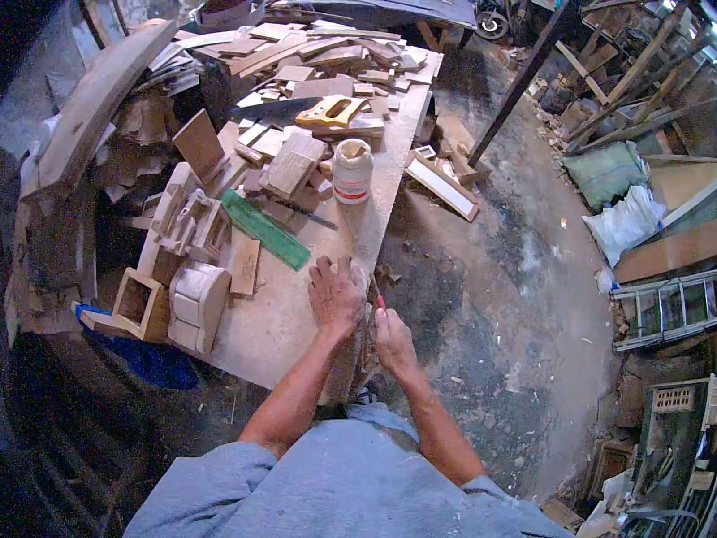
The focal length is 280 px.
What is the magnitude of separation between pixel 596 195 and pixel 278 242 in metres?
2.22

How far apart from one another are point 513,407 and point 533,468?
49.7 centimetres

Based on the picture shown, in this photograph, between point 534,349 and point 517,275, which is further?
point 517,275

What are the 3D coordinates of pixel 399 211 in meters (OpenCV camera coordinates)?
(0.228, -0.330, 1.545)

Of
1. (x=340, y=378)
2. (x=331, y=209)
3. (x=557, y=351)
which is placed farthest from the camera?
(x=557, y=351)

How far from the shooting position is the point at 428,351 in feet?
4.44

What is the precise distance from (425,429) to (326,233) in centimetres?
40.0

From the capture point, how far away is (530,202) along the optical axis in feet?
5.48

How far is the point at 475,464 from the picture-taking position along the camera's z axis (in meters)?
0.30

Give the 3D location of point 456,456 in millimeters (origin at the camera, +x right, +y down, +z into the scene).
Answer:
(139, 278, 320)

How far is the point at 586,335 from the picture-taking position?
4.340ft

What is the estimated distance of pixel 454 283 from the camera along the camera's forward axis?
147.7 cm

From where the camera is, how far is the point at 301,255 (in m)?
0.53

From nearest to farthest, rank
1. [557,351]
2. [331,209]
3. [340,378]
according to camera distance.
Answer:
[340,378] < [331,209] < [557,351]

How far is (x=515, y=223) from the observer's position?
5.249 feet

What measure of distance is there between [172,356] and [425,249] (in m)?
1.36

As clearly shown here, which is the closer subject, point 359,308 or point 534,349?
point 359,308

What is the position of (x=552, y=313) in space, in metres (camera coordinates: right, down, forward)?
(1.210, 0.279, 1.406)

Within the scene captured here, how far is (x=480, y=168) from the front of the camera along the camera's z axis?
1.62 metres

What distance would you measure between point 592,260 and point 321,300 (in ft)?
6.84

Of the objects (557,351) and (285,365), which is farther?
(557,351)

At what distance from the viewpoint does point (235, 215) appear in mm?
537

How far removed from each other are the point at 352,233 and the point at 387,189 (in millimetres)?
132
